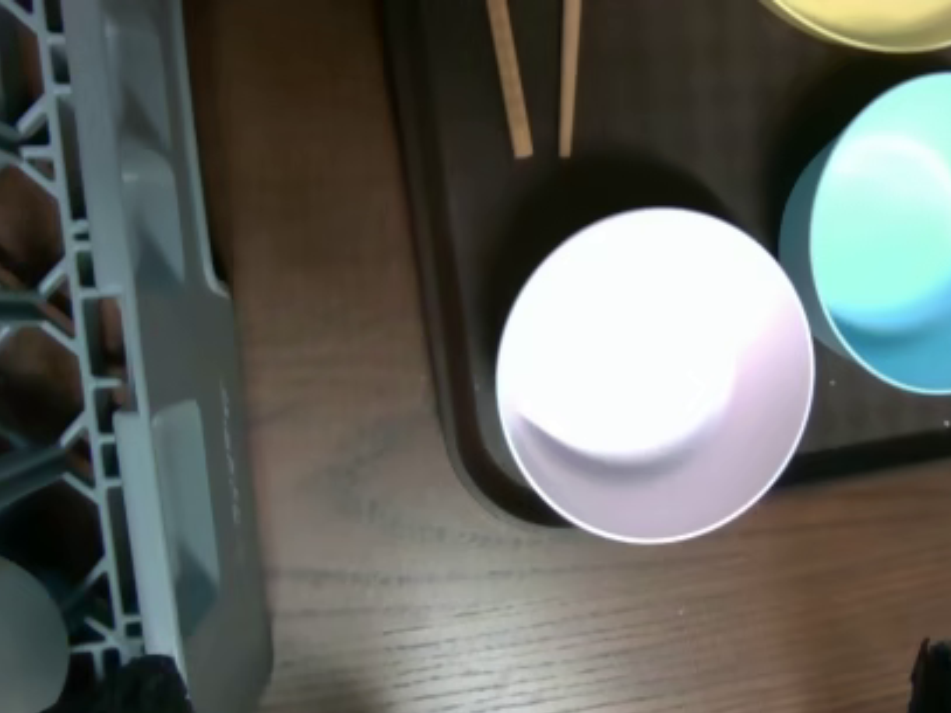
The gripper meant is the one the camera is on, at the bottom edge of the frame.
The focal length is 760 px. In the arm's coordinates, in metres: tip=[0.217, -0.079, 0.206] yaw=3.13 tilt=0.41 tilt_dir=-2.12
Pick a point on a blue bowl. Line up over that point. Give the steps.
Blue bowl: pixel (931, 248)
Spot straight below the gripper: (417, 446)
Error right in the image ~ 0.225 m
Error up in the image ~ 0.086 m
Image right, in the arm's axes = (cos(yaw), sin(yaw)) = (cos(3.13), sin(3.13)) = (-1.000, 0.012)
Image up, in the arm's axes = (-sin(yaw), cos(yaw)) = (-0.012, -1.000)
Move = error right * image right + error up * image up = 0.225 * (-1.000, 0.012) + 0.086 * (-0.012, -1.000) = (-0.226, -0.083) m
New position = tip + move = (0.217, -0.079) + (-0.226, -0.083) = (-0.009, -0.162) m
Length of the move = sqrt((-0.226)**2 + (-0.083)**2) = 0.241 m
Lined up before the move (within 0.02 m)? 0.241 >= 0.02, so no
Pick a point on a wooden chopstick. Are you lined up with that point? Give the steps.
Wooden chopstick: pixel (510, 43)
Spot straight below the gripper: (417, 446)
Error right in the image ~ 0.035 m
Error up in the image ~ 0.155 m
Image right, in the arm's axes = (cos(yaw), sin(yaw)) = (cos(3.13), sin(3.13)) = (-1.000, 0.012)
Image up, in the arm's axes = (-sin(yaw), cos(yaw)) = (-0.012, -1.000)
Move = error right * image right + error up * image up = 0.035 * (-1.000, 0.012) + 0.155 * (-0.012, -1.000) = (-0.037, -0.155) m
New position = tip + move = (0.217, -0.079) + (-0.037, -0.155) = (0.180, -0.234) m
Length of the move = sqrt((-0.037)**2 + (-0.155)**2) = 0.159 m
Lined up (within 0.02 m)? 0.159 >= 0.02, so no
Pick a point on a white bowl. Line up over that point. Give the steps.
White bowl: pixel (655, 361)
Spot straight below the gripper: (417, 446)
Error right in the image ~ 0.097 m
Error up in the image ~ 0.035 m
Image right, in the arm's axes = (cos(yaw), sin(yaw)) = (cos(3.13), sin(3.13)) = (-1.000, 0.012)
Image up, in the arm's axes = (-sin(yaw), cos(yaw)) = (-0.012, -1.000)
Move = error right * image right + error up * image up = 0.097 * (-1.000, 0.012) + 0.035 * (-0.012, -1.000) = (-0.097, -0.034) m
New position = tip + move = (0.217, -0.079) + (-0.097, -0.034) = (0.120, -0.113) m
Length of the move = sqrt((-0.097)**2 + (-0.034)**2) = 0.103 m
Lined up before the move (within 0.02 m)? 0.103 >= 0.02, so no
